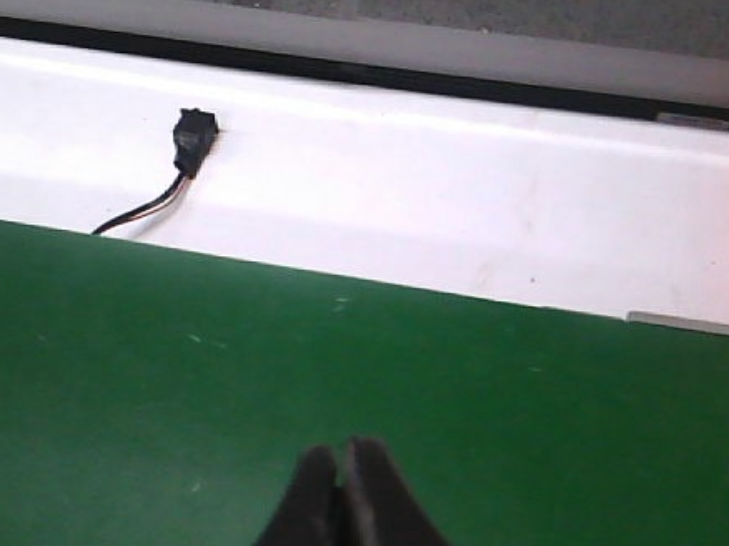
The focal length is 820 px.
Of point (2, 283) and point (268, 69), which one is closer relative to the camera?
point (2, 283)

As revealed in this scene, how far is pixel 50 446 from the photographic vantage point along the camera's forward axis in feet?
0.990

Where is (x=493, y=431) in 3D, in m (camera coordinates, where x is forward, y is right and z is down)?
(0.300, 0.047, 0.058)

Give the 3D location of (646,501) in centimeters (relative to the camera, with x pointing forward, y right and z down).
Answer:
(28.5, 9.7, 7.9)

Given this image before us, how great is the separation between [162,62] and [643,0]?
0.912ft

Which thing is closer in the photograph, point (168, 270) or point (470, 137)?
point (168, 270)

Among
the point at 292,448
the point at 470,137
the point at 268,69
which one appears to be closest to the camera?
the point at 292,448

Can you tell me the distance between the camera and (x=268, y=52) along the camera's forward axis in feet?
1.646

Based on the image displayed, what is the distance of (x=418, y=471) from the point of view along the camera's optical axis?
29.3cm

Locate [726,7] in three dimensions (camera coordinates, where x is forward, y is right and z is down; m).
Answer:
(0.387, 0.166, -0.122)

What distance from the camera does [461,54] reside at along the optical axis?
464 mm

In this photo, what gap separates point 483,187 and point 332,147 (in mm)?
88

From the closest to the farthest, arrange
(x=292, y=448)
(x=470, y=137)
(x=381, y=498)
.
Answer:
(x=381, y=498)
(x=292, y=448)
(x=470, y=137)

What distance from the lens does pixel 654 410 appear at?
302mm

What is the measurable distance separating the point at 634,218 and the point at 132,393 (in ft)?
0.879

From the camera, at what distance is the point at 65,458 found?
11.79 inches

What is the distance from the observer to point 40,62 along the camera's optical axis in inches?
20.00

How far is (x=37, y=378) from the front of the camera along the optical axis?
1.040 feet

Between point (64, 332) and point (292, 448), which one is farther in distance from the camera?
point (64, 332)

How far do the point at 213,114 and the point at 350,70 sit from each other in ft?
0.288

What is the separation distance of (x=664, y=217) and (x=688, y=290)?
44mm

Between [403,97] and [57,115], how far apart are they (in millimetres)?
205

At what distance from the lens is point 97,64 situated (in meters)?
0.505
